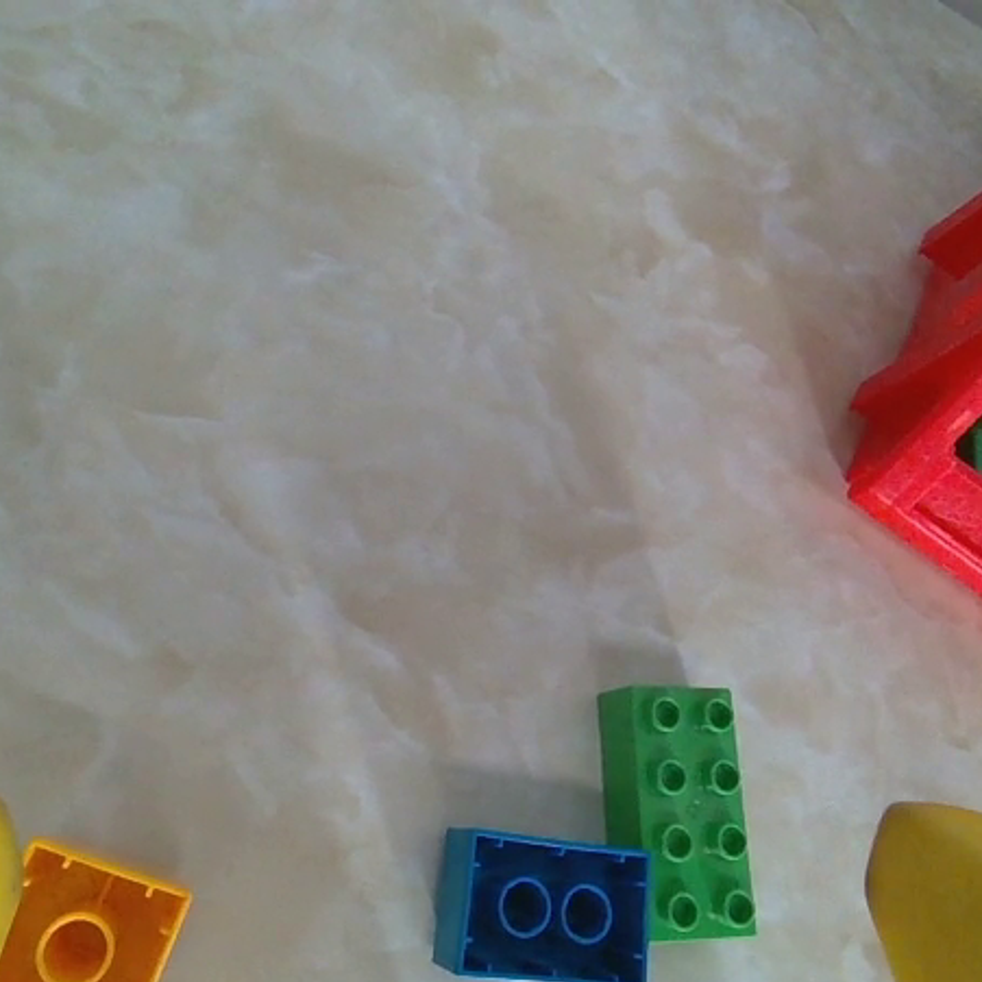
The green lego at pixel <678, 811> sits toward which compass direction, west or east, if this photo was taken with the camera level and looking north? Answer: East
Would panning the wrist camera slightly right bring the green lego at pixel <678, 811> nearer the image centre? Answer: Yes
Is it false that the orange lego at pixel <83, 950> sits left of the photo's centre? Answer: No
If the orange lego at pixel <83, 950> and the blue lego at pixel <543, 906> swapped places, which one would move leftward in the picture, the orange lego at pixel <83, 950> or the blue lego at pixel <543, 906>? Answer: The blue lego
